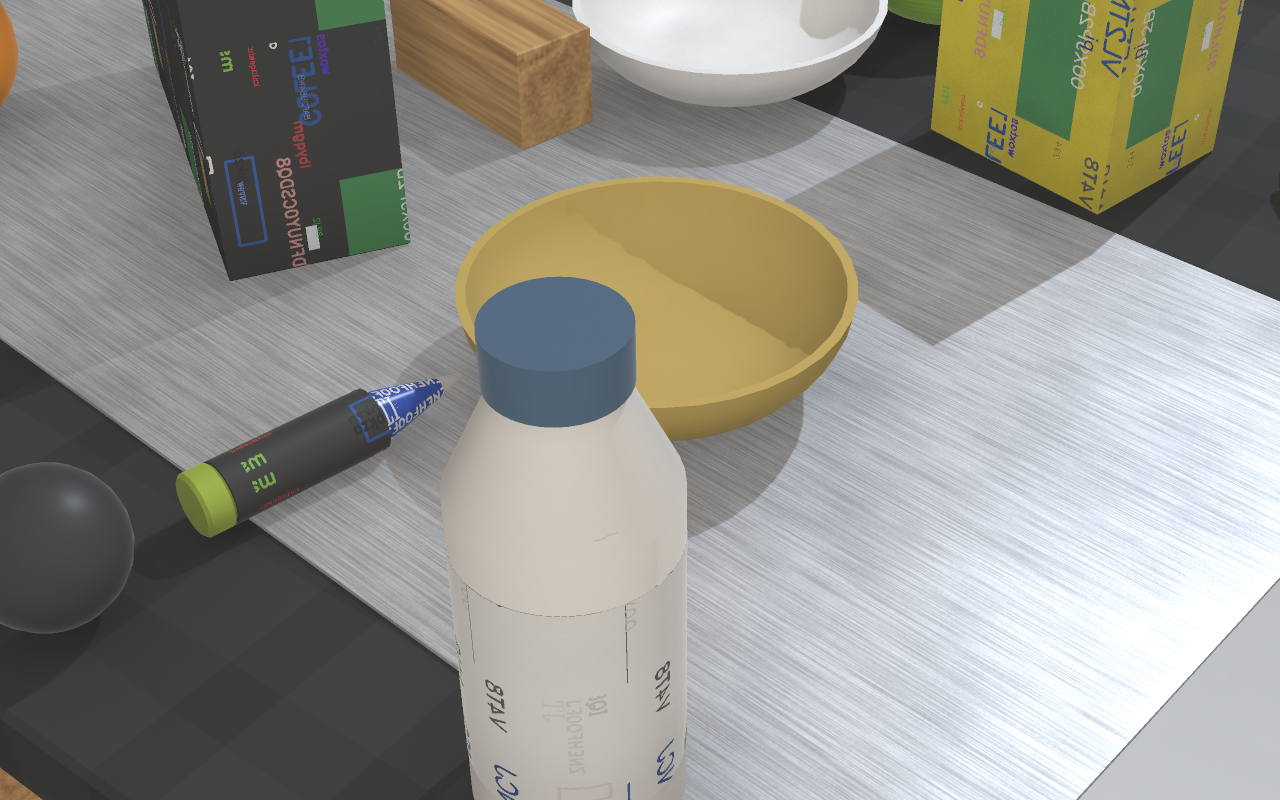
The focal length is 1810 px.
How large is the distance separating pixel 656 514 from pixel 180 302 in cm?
27.0

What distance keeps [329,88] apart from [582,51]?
4.53 inches

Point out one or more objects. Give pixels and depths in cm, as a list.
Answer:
- marker (301, 453): 48.6 cm
- block (500, 62): 62.4 cm

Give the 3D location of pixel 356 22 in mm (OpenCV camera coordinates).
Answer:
(-84, -112, 539)

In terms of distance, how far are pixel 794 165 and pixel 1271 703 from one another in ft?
3.99

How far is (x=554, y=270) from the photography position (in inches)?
21.83

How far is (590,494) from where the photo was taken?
340 mm

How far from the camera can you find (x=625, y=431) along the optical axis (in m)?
0.34

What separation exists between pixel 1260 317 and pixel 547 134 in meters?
0.25

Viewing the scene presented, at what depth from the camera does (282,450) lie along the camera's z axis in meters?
0.48

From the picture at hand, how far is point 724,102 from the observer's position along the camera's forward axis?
0.64m

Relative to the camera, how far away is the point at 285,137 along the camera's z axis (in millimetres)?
553

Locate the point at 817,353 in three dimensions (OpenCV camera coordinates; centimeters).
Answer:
(4.8, -1.3, 48.9)

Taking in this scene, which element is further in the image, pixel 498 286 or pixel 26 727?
pixel 498 286

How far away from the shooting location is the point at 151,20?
0.65m

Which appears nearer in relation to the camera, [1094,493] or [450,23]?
[1094,493]

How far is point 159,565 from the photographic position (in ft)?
1.56

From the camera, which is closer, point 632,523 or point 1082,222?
point 632,523
